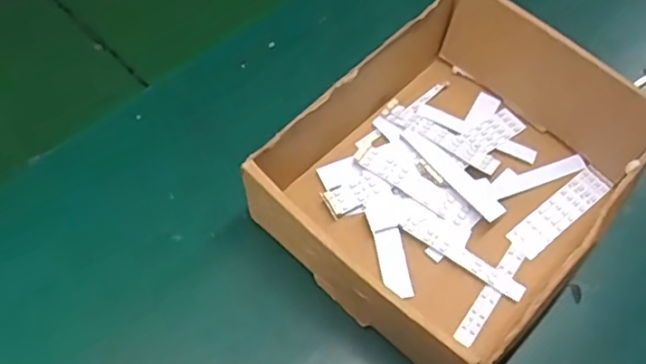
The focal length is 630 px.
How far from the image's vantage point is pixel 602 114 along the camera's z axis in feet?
1.338

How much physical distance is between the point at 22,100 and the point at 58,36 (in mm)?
64

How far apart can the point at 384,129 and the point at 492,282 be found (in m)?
0.131

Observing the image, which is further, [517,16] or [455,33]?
[455,33]

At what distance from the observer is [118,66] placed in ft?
1.617

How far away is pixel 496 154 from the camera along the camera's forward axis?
0.437 m

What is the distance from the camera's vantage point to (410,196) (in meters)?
0.417

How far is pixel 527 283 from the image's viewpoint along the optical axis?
390 mm

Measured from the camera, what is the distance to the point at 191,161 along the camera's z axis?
436mm

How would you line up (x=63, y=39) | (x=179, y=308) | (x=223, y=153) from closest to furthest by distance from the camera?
(x=179, y=308)
(x=223, y=153)
(x=63, y=39)

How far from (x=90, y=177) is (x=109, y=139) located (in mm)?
33

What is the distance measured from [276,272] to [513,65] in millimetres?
220

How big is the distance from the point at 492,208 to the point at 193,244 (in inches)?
7.65

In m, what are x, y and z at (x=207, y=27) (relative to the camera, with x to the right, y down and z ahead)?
(-0.093, -0.126, 0.520)

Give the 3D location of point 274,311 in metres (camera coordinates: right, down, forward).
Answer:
(-0.029, 0.078, 0.384)

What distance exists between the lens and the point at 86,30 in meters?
0.510

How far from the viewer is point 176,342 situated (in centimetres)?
37.3

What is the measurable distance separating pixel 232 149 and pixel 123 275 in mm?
109

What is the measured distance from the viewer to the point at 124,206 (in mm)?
417

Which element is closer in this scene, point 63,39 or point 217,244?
point 217,244

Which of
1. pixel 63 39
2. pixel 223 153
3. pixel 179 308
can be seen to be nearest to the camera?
pixel 179 308

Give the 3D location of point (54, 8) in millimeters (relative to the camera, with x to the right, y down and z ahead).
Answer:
(-214, -139, 519)
